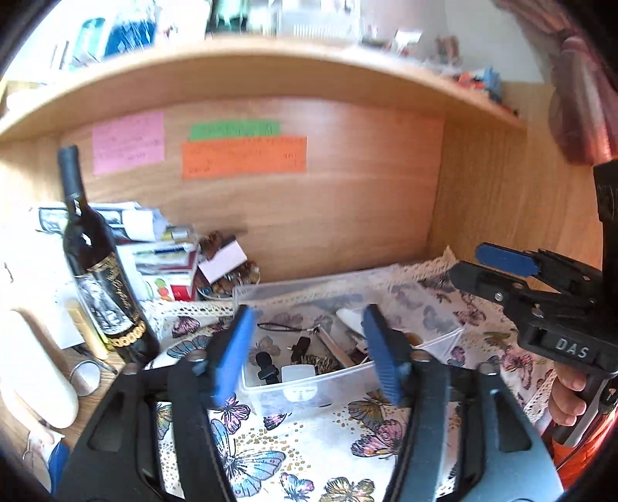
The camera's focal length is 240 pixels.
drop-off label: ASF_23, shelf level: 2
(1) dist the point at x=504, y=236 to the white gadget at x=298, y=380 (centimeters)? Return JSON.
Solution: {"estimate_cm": 40.9}
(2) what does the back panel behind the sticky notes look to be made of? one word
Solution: Wood
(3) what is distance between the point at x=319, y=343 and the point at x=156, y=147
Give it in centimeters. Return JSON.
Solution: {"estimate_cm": 38.8}
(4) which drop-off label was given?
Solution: The drop-off label is ASF_23.
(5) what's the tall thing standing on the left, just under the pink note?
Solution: It's a dark wine bottle with a decorated label.
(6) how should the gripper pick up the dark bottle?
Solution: Grip it firmly around the body and keep it upright so it doesn't tip or slip.
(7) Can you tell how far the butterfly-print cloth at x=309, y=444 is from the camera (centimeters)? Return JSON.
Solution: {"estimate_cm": 17.6}
